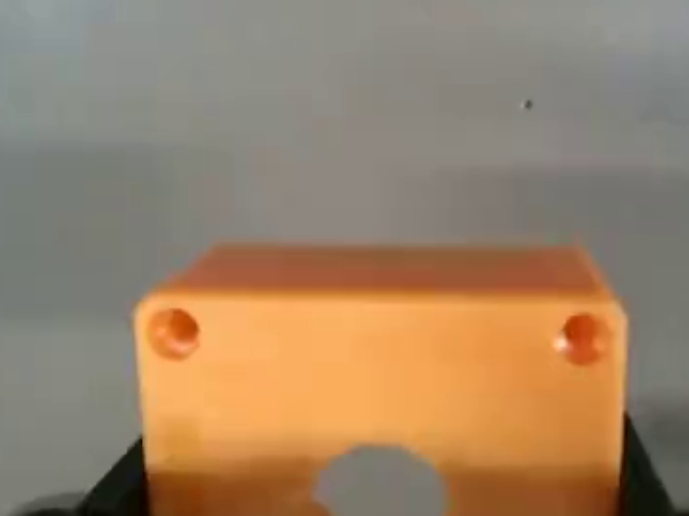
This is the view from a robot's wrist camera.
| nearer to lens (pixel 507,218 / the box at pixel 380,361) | the box at pixel 380,361 |
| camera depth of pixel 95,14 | 305 mm |
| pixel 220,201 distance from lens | 326 mm |
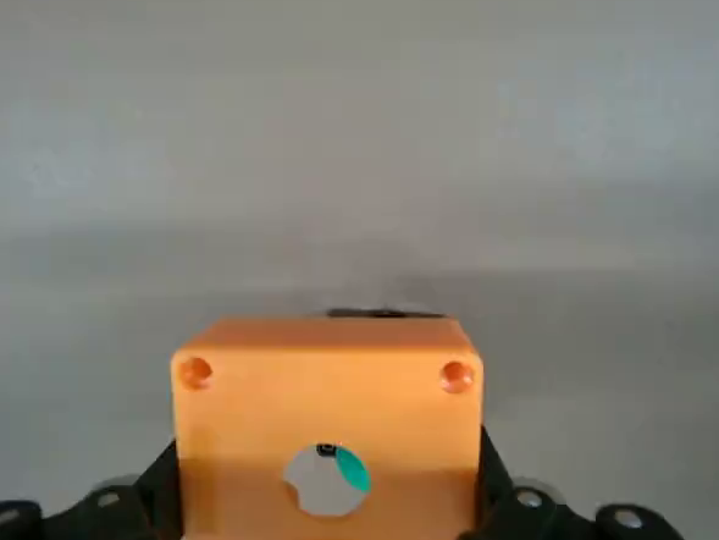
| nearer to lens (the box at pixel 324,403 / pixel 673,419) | the box at pixel 324,403 |
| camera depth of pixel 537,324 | 269 mm |
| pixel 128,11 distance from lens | 247 mm |
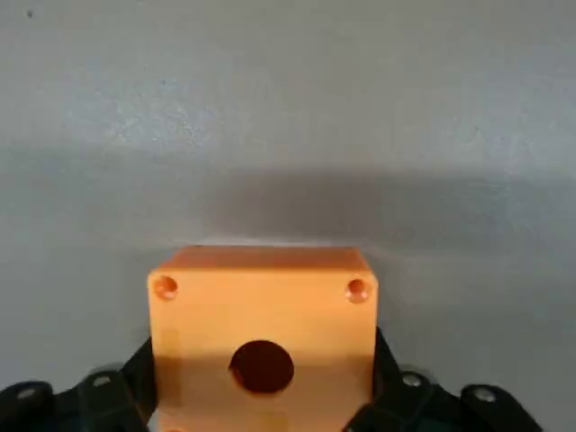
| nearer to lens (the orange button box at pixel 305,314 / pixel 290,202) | the orange button box at pixel 305,314 |
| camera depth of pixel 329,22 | 130 mm |
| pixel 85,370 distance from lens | 156 mm |
